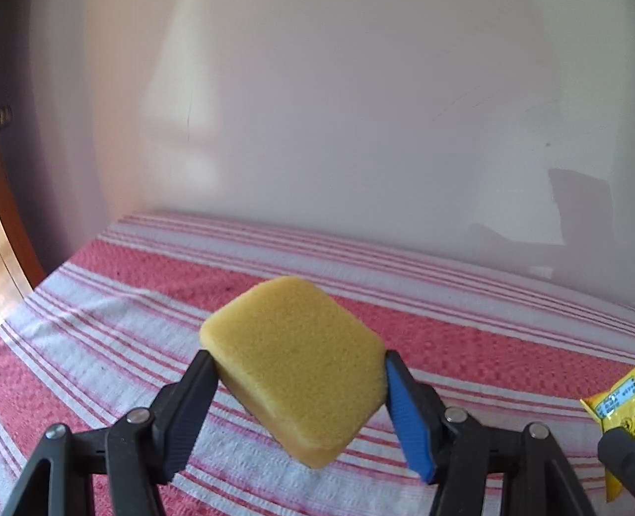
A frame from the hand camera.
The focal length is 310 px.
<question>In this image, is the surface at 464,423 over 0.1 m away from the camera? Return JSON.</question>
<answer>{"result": false}</answer>
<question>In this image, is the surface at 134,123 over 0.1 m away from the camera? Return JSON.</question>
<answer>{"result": true}</answer>
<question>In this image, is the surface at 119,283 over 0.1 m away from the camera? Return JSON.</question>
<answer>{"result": true}</answer>
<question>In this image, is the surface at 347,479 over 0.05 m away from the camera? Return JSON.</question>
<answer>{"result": true}</answer>
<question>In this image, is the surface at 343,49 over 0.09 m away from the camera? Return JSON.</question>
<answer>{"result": true}</answer>
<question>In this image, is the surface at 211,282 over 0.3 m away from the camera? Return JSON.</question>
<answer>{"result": false}</answer>
